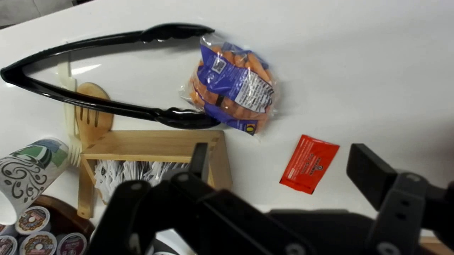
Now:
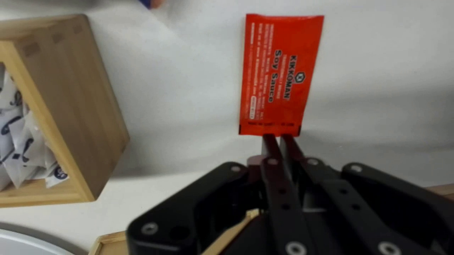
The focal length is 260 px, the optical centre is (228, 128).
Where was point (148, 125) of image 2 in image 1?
[243, 178]
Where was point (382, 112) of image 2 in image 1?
hidden
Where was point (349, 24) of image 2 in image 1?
hidden
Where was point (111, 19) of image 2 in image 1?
[233, 133]
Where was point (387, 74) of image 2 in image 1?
hidden
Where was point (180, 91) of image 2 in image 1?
[261, 164]
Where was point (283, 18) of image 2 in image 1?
[316, 139]
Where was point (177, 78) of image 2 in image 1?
[261, 159]
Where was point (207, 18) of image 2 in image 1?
[278, 136]
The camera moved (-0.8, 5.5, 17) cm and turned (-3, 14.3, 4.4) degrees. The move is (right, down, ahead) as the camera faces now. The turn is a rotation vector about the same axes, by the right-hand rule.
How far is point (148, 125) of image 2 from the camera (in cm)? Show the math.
Same point in image 1: (243, 178)
Lens distortion: small
Without the rotation = (243, 178) rotated by (3, -14.3, -4.4) degrees = (181, 166)
Parallax in y = 166 - 125 = 41 px
Pixels from centre = 166 - 128 = 38 px
Depth = (focal length × move down - pixels from centre × move ahead) / parallax = (260 × 5.5 - 38 × 17) / 41 = (1430 - 646) / 41 = 784 / 41 = 19.1 cm
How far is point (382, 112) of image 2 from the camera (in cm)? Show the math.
Same point in image 1: hidden, so can't triangulate
Depth by eye ≈ 18.5 cm
